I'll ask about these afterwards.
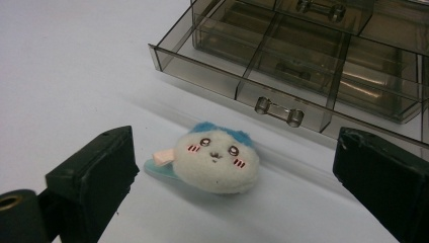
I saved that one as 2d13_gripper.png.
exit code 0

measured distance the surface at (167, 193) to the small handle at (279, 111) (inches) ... 4.2
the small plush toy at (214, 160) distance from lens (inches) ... 6.0
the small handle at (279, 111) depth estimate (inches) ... 6.4
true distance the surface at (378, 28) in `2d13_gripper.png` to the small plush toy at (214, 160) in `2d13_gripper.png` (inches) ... 6.1
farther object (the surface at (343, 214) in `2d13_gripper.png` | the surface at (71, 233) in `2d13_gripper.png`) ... surface at (343, 214) in `2d13_gripper.png`
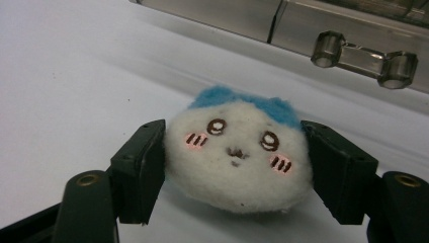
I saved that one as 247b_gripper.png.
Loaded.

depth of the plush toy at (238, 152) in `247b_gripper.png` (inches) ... 2.9
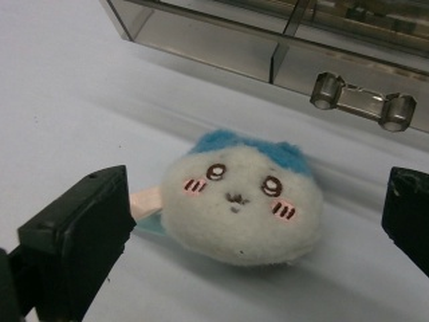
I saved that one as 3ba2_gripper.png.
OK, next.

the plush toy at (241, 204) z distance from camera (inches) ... 4.0
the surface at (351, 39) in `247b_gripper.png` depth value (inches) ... 3.1
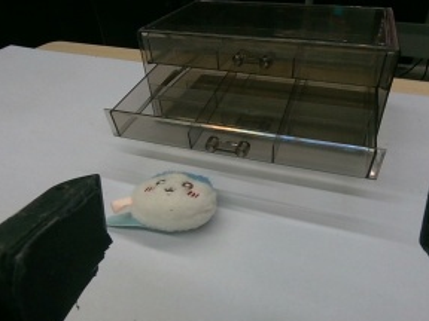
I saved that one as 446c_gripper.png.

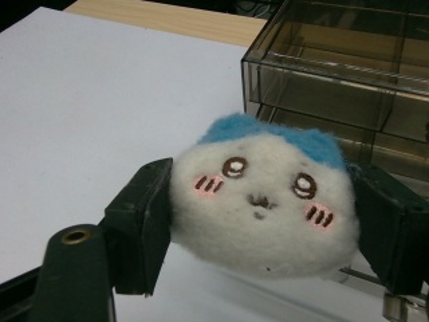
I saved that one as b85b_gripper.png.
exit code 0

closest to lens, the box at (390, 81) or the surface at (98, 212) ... box at (390, 81)
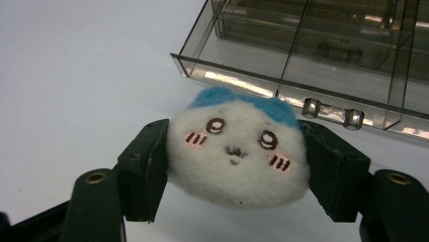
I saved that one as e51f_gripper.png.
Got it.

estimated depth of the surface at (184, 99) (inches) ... 8.3
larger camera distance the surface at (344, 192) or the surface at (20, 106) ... surface at (20, 106)
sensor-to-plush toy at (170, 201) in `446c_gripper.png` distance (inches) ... 9.1
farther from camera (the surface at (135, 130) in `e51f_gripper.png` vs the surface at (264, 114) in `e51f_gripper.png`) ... surface at (135, 130) in `e51f_gripper.png`
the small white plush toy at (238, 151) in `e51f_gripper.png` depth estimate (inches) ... 2.8
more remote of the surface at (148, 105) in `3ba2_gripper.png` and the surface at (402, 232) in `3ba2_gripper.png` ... surface at (148, 105) in `3ba2_gripper.png`
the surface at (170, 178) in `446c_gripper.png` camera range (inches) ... 9.8
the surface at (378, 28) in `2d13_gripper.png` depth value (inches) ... 6.4
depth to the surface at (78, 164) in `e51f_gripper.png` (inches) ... 7.8
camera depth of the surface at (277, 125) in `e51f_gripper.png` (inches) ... 3.0
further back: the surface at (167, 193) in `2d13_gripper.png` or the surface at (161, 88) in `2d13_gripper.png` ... surface at (161, 88) in `2d13_gripper.png`
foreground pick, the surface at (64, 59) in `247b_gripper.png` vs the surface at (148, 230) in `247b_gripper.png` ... surface at (148, 230) in `247b_gripper.png`
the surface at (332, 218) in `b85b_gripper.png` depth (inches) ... 2.8
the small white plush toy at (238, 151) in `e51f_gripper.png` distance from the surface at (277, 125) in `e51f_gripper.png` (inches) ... 0.7
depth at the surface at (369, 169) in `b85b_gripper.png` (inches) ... 3.2
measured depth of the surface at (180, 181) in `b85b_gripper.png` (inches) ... 3.1
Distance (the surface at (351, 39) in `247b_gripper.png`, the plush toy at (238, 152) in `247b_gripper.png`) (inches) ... 2.3
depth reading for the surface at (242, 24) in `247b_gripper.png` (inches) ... 3.9
